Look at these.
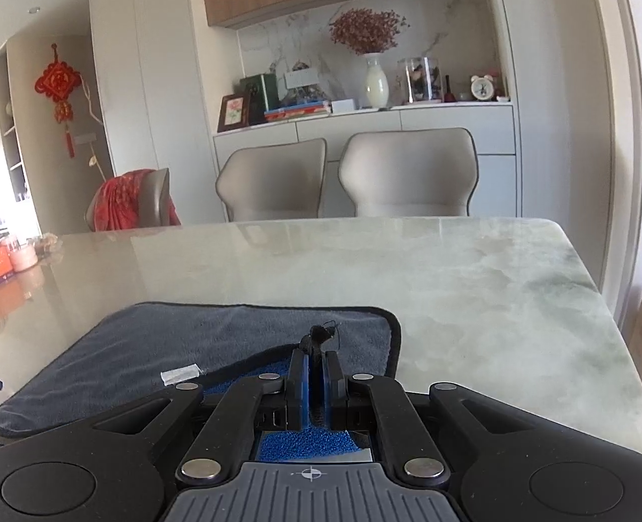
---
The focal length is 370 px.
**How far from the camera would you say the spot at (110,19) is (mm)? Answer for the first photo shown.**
Estimated at 1476 millimeters.

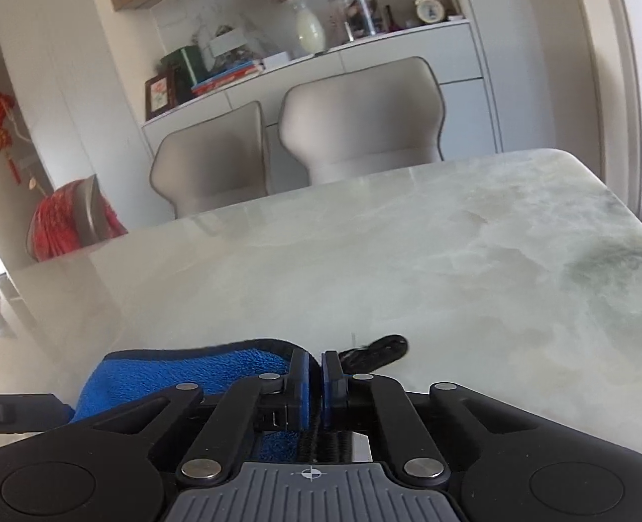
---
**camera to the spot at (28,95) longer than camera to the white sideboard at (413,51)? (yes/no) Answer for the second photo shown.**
yes

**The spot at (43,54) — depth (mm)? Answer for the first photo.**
2230 millimeters from the camera.

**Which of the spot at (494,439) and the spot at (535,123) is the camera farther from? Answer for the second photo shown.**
The spot at (535,123) lies farther out.

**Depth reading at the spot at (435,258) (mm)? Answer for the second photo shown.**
It's about 270 millimeters away.

